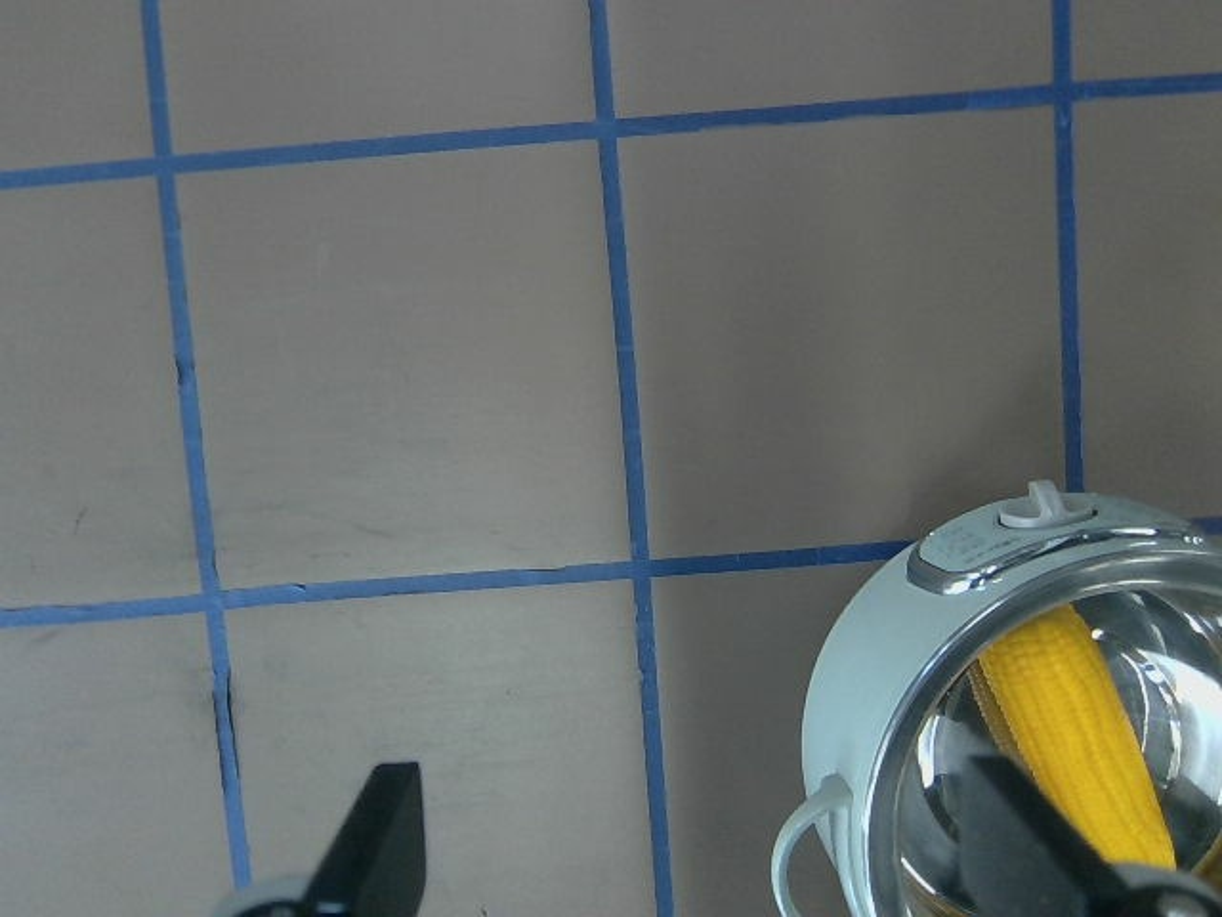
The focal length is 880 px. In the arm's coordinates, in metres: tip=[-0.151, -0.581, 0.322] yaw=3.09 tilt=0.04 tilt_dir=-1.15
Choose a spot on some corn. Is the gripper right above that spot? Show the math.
Corn: at (1041, 682)
Spot straight below the gripper: (650, 525)
Error right in the picture ≈ 0.172 m
Error up in the picture ≈ -0.059 m
Picture right, in the arm's axes = (cos(yaw), sin(yaw)) = (cos(3.09), sin(3.09)) = (-0.999, 0.052)
Picture up, in the arm's axes = (-sin(yaw), cos(yaw)) = (-0.052, -0.999)
Move = error right × picture right + error up × picture up = 0.172 × (-0.999, 0.052) + (-0.059) × (-0.052, -0.999) = (-0.169, 0.068) m
Target = tip + move = (-0.151, -0.581) + (-0.169, 0.068) = (-0.320, -0.513) m
Length of the move = √((-0.169)² + 0.068²) = 0.182 m
Lined up (within 0.02 m)? 0.182 ≥ 0.02, so no
